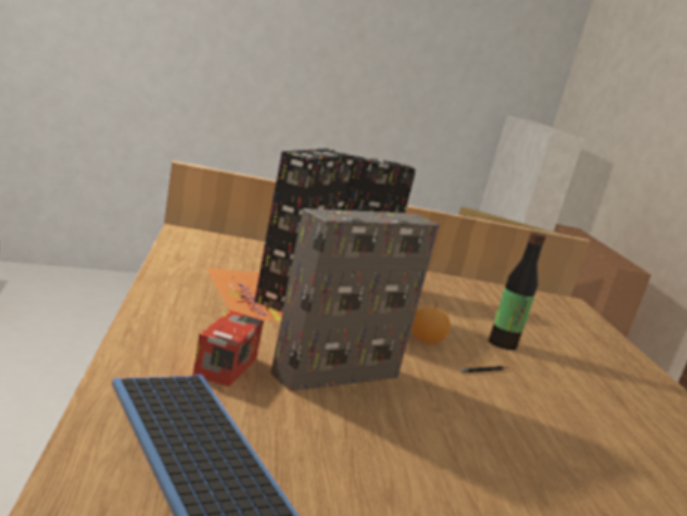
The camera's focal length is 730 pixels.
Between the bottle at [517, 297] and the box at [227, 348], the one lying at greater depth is the bottle.
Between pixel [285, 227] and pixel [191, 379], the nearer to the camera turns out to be pixel [191, 379].
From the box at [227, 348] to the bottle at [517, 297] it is 0.64 m.
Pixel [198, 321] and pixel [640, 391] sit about 0.83 m from each other.
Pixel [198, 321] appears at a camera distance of 1.26 m.
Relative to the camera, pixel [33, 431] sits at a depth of 2.36 m.
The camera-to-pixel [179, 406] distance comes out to 0.93 m.
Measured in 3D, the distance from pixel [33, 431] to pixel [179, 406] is 1.69 m.
